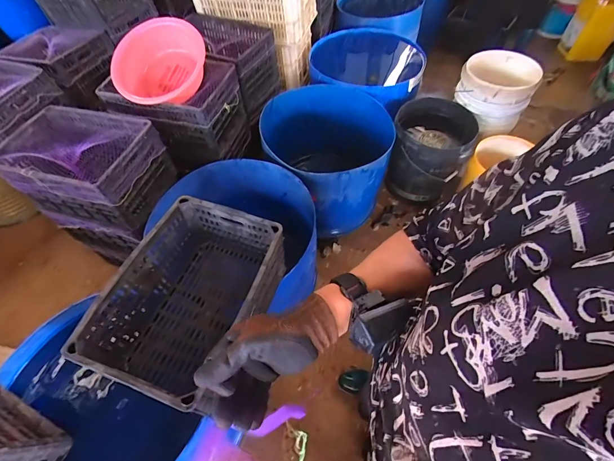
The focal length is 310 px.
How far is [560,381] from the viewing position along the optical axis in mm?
148

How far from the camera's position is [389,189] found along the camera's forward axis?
5.338ft

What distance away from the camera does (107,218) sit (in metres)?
1.048

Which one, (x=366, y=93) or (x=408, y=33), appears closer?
(x=366, y=93)

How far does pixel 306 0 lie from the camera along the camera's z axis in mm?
1421

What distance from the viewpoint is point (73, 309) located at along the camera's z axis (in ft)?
3.025

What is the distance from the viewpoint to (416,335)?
0.783 ft

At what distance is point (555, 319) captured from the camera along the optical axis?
0.160 metres

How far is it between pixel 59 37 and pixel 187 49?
0.829 m

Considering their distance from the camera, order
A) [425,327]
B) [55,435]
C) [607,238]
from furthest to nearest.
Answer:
[55,435] → [425,327] → [607,238]

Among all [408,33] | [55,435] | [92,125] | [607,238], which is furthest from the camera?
[408,33]

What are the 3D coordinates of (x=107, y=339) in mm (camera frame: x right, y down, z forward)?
(-458, 251, 724)

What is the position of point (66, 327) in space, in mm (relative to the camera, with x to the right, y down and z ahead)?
(-671, 271, 877)

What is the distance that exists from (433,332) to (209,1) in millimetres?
1740

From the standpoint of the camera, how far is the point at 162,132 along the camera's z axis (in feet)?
4.081

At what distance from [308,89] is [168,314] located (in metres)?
1.163

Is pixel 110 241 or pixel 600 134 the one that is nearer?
pixel 600 134

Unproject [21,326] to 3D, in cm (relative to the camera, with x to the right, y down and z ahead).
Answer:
(-113.0, 38.0, 124.6)

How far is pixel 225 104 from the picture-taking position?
122.0cm

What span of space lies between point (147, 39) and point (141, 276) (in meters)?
0.948

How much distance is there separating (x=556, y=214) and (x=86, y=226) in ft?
4.476

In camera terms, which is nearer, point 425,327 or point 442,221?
point 425,327

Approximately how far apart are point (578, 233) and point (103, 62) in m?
1.787
